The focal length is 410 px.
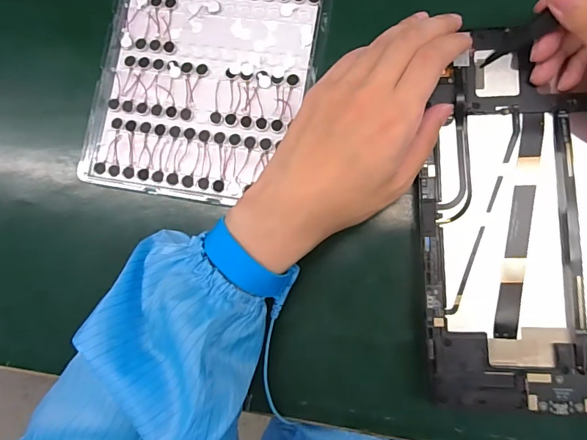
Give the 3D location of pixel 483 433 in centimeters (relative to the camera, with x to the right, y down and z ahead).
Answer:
(12.3, 13.7, 27.5)

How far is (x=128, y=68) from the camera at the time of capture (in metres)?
0.322

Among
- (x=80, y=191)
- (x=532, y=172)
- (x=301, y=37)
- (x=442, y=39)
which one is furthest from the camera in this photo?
(x=80, y=191)

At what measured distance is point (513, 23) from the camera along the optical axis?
253 millimetres

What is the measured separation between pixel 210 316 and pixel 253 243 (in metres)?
0.045

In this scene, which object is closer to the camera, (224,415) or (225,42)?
(224,415)

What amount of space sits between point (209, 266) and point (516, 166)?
199mm

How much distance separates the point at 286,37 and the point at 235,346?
0.717 ft

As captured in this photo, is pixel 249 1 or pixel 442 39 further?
pixel 249 1

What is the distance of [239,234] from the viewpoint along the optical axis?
0.243 metres

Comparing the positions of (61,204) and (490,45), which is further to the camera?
(61,204)

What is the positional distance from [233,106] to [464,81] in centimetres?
16.4

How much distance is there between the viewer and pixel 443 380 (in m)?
0.254

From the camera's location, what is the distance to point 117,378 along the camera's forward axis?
0.763 feet

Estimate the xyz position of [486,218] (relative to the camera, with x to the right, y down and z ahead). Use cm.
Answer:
(12.2, -0.1, 25.5)

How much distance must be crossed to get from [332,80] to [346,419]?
22.6 centimetres

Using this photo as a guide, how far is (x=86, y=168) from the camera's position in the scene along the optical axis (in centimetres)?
32.2

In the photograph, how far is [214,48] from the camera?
1.015 feet

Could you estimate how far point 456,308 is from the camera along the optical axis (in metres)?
0.257

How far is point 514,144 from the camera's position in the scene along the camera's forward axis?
253 millimetres

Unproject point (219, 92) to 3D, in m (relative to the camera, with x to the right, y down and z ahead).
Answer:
(-0.056, -0.098, 0.309)

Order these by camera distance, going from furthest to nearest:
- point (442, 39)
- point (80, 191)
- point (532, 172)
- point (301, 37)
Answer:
1. point (80, 191)
2. point (301, 37)
3. point (532, 172)
4. point (442, 39)
